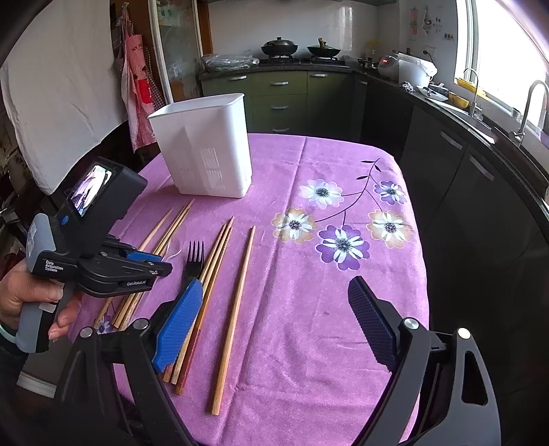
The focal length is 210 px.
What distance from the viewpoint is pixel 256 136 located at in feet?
1.68

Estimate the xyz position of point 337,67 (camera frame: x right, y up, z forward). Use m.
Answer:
(0.530, 1.307, 1.314)

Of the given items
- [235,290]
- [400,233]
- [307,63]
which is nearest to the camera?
[235,290]

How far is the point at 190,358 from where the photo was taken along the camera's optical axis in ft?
0.60

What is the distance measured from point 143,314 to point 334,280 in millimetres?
244

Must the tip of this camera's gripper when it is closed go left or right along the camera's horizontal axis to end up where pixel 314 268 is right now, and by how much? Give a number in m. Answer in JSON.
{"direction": "right", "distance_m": 0.051}

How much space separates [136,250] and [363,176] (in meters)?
0.40

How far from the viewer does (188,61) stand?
3.898ft

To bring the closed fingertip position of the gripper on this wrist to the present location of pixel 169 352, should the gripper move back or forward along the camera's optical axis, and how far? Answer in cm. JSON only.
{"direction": "back", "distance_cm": 6.1}

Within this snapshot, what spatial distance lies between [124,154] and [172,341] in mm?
2441

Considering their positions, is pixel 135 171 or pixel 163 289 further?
pixel 135 171

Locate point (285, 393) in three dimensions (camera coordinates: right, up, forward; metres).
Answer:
(0.013, -0.163, 0.158)

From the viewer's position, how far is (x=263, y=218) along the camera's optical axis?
31.5 centimetres

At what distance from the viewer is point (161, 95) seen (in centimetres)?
99.1

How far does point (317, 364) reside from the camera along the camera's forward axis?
0.18m

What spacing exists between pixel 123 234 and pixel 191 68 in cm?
164.9

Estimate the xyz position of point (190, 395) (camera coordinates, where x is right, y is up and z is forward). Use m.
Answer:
(-0.085, -0.176, 0.155)

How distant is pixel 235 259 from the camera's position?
0.27m

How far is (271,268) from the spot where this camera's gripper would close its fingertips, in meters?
0.13

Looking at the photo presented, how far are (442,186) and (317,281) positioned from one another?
2.644 ft

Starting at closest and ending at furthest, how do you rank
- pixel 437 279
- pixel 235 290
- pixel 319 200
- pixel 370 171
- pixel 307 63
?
pixel 235 290
pixel 319 200
pixel 370 171
pixel 437 279
pixel 307 63

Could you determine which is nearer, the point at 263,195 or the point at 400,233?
the point at 400,233

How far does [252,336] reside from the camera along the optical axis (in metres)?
0.20

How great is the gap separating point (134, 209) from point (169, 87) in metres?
1.08

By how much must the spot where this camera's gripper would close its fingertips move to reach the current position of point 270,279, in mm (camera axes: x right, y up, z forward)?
(-3, -27, 117)

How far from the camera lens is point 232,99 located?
0.27 m
